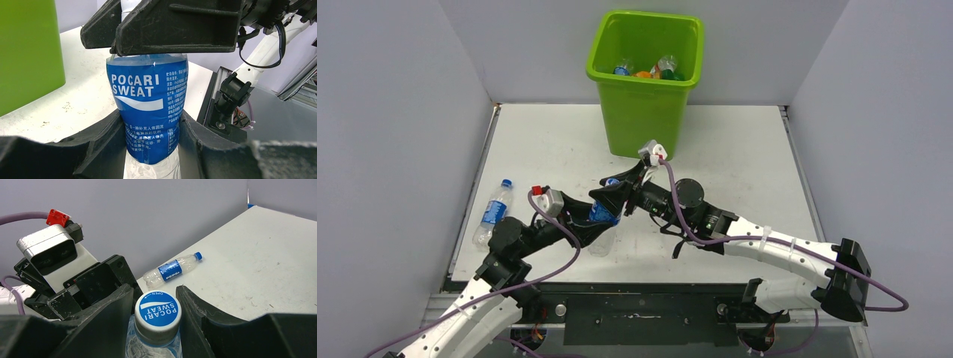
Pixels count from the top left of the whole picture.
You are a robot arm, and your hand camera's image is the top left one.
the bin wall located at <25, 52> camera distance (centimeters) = 35.9
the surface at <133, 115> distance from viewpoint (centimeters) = 9.9
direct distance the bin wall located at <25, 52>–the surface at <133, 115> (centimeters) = 39.7
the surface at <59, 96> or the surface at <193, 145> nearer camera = surface at <193, 145>
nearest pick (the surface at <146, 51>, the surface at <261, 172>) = surface at <261, 172>
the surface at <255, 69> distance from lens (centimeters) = 43.8
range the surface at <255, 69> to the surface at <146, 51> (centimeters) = 45.1
